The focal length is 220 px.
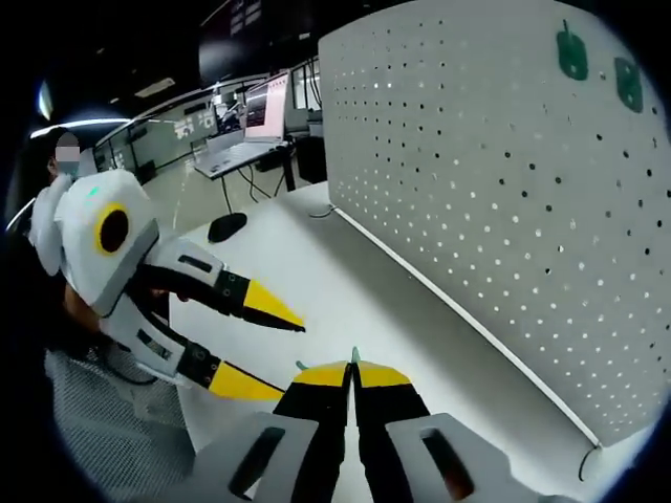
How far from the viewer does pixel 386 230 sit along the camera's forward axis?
0.35 m

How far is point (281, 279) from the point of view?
1.077ft

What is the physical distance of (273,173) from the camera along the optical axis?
10.465ft

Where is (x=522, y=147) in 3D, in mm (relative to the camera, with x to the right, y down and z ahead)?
(142, -89, 122)

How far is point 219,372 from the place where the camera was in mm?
98

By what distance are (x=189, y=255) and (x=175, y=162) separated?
6273 millimetres

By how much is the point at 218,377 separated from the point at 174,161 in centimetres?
637.0

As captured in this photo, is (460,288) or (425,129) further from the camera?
(460,288)

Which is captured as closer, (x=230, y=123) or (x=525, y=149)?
(x=525, y=149)

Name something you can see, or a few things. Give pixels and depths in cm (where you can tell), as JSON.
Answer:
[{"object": "dark mouse", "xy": [224, 225], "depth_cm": 42.2}, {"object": "mounting plate", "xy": [493, 211], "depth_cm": 17.6}, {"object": "hook assembly", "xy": [354, 358]}]

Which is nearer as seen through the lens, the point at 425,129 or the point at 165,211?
the point at 425,129

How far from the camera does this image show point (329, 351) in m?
0.24

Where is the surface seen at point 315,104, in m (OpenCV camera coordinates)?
(-0.762, -3.458, 4.113)

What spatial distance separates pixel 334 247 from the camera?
15.02 inches

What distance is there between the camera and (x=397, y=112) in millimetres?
221

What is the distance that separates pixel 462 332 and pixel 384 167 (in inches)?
9.64

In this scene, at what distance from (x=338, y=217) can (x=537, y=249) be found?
1.229ft

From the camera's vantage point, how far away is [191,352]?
0.309 feet
